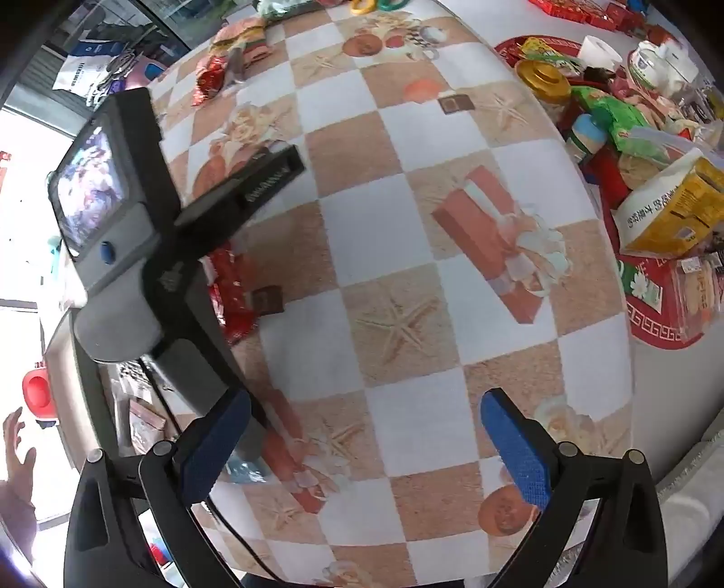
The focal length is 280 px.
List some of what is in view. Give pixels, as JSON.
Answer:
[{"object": "red packet", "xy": [233, 294]}, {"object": "green bag", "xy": [624, 121]}, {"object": "gold-lidded jar", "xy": [543, 81]}, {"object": "yellow-white bag", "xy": [674, 208]}, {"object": "red tray", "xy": [652, 326]}]

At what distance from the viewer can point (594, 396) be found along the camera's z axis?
15.5 cm
